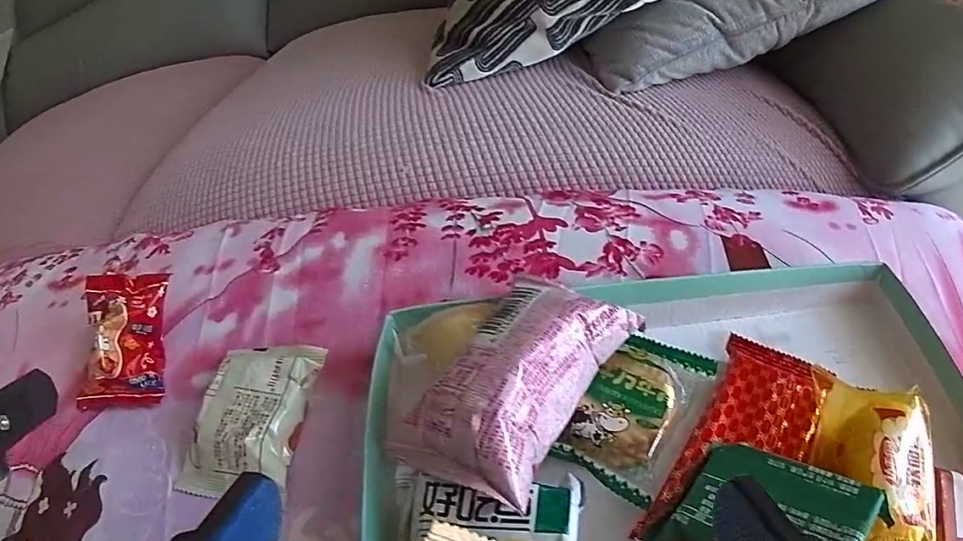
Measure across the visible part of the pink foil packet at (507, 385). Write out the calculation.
Actual span ≈ 8.5 cm
Endpoints: (448, 477), (570, 290)
Span in the image = √((570 - 448)² + (477 - 290)²) = 223 px
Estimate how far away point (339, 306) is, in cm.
28.5
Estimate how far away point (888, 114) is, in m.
0.345
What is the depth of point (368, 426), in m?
0.202
